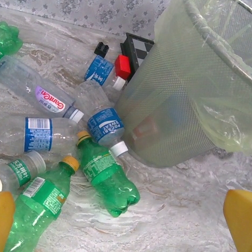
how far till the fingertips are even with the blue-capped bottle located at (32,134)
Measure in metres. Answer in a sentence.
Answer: Along the gripper's pointing direction, the blue-capped bottle located at (32,134) lies ahead of the fingertips by 0.22 m.
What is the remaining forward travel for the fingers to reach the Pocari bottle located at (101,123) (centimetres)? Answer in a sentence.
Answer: Looking down the gripper's axis, the fingertips are behind the Pocari bottle located at (101,123) by 29 cm.
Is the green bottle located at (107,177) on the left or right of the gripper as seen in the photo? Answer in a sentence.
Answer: Relative to the end effector, the green bottle located at (107,177) falls on the left.
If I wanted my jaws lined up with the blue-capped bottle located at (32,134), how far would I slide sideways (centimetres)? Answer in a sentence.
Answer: The lateral offset of the blue-capped bottle located at (32,134) from the gripper fingertips is 13 cm to the left.
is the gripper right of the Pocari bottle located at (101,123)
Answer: Yes.
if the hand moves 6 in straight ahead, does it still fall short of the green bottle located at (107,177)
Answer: Yes.
